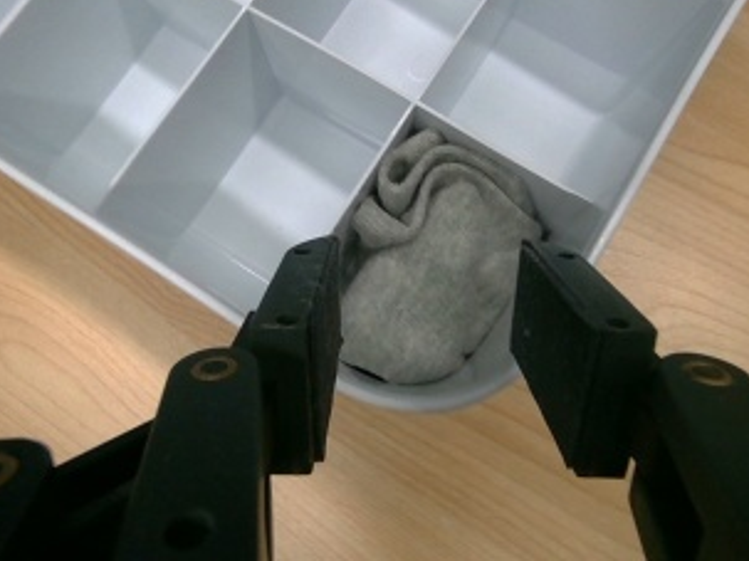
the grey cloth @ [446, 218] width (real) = 6 centimeters
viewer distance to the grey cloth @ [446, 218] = 17 centimeters
